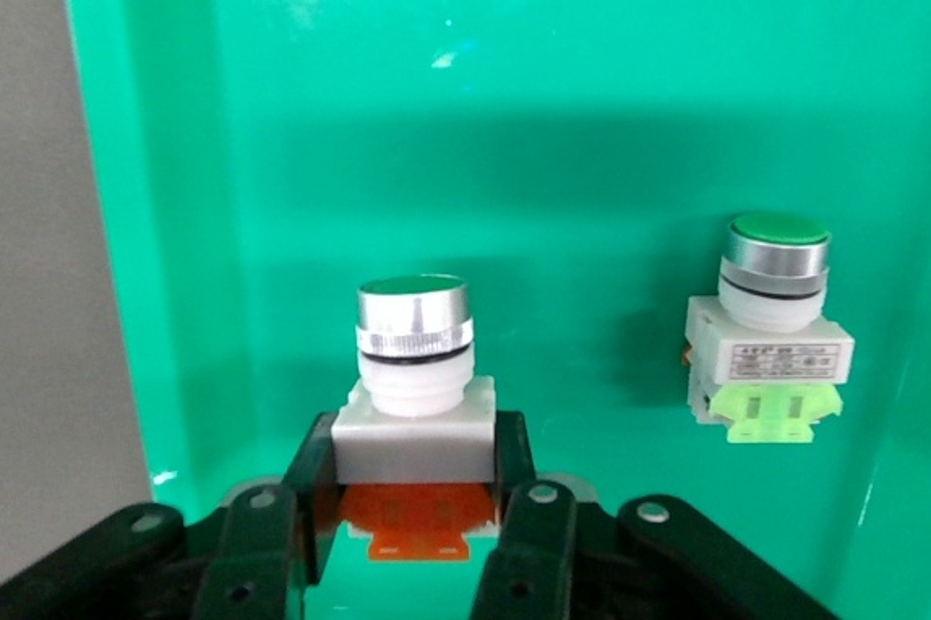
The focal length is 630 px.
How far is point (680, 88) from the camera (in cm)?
17.5
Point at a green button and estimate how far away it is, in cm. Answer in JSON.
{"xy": [764, 226], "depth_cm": 17.8}
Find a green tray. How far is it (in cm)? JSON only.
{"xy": [514, 67], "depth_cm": 17.4}
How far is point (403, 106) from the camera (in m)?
0.179
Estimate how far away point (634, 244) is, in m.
0.191
